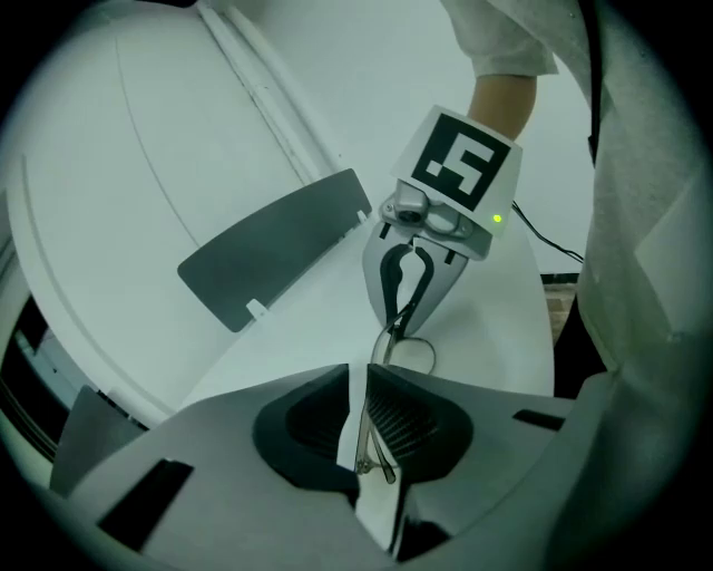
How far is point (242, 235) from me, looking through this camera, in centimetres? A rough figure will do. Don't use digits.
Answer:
Forty-two centimetres.
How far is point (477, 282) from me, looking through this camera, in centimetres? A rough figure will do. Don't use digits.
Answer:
Twenty-one centimetres.
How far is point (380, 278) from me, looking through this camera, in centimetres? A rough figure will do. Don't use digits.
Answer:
Seventeen centimetres.
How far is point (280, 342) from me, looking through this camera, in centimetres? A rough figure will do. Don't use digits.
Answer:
Thirty-one centimetres.
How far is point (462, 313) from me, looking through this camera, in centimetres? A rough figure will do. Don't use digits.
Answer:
Eighteen centimetres.
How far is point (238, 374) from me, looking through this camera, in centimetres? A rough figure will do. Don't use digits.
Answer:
Twenty-nine centimetres.
